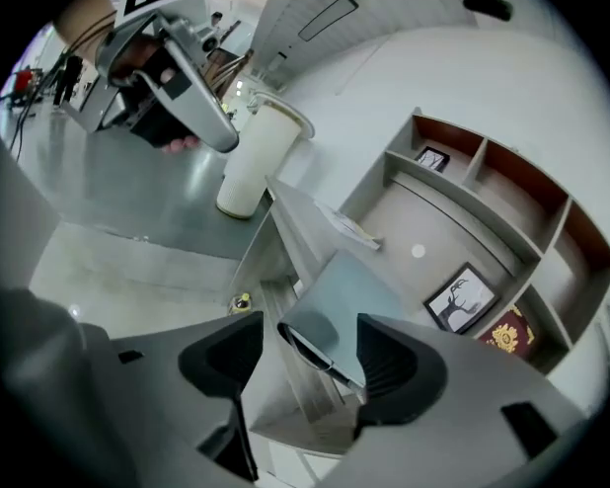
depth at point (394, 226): 54.6 cm
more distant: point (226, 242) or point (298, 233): Point (226, 242)
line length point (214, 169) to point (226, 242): 119.6 cm
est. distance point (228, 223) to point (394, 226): 89.4 cm
